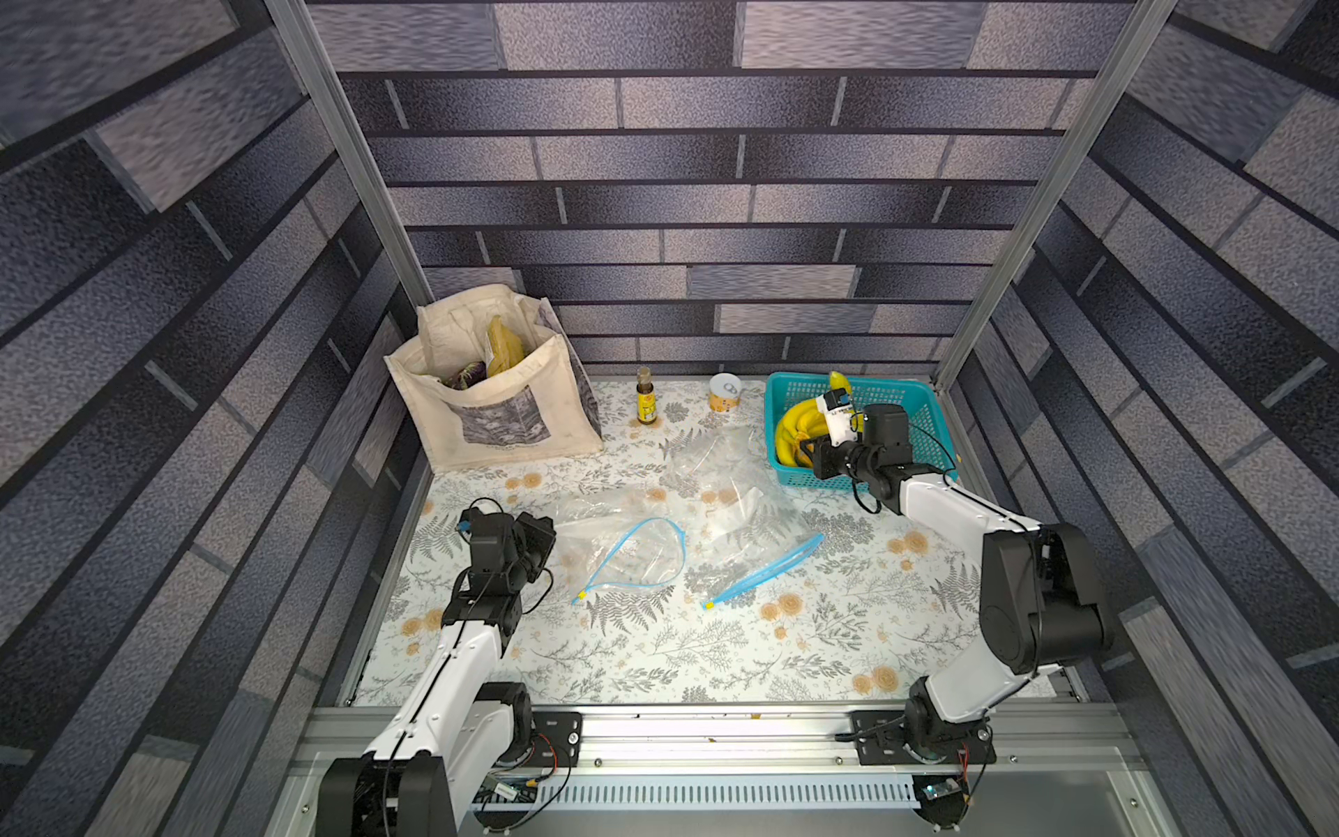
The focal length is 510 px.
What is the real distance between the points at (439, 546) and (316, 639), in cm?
22.9
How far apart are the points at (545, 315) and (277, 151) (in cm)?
43.8
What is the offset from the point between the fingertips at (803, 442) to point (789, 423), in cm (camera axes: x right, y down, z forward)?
-2.0, -3.5, 3.3
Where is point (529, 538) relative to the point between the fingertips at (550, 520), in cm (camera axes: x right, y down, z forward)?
-0.6, 0.8, -10.4
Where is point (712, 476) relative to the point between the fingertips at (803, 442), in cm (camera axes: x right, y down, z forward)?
-16.4, 7.4, 10.0
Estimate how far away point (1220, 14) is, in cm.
62.8
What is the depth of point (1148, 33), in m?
0.712
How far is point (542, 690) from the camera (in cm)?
80.3
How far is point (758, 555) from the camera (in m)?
0.890
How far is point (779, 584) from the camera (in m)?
0.912
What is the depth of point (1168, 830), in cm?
69.7
